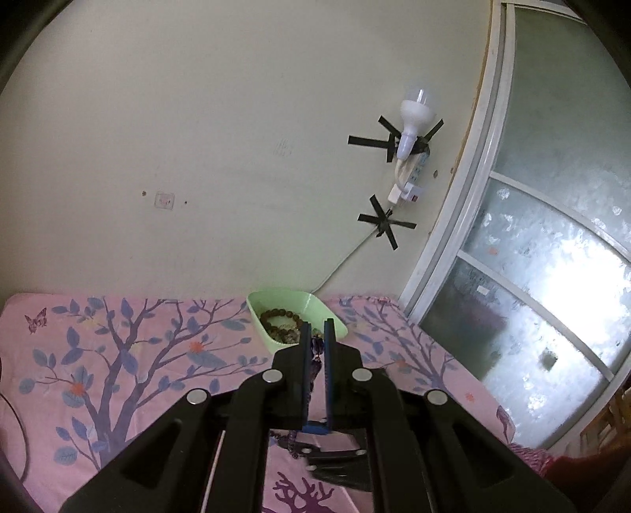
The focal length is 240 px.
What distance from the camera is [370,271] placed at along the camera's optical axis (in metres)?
0.685

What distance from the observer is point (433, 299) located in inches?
29.56

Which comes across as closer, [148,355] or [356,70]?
[148,355]

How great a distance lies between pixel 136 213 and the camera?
1.053ft

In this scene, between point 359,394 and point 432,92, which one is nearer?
point 359,394

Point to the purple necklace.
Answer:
[314,355]

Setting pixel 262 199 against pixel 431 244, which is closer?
pixel 262 199

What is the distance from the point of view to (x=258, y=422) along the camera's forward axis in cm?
5.6

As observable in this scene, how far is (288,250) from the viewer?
20.29 inches

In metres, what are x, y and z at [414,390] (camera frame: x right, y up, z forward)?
(0.202, -0.251, 0.427)

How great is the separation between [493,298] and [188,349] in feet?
2.568

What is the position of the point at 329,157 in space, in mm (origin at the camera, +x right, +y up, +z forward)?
(27, 224, 450)

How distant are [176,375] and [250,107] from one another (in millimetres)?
445

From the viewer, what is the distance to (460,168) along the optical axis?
643 millimetres

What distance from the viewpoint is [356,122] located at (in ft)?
1.419

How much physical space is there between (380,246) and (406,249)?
0.127 metres

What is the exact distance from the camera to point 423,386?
44.4 centimetres

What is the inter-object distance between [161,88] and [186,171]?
0.157m
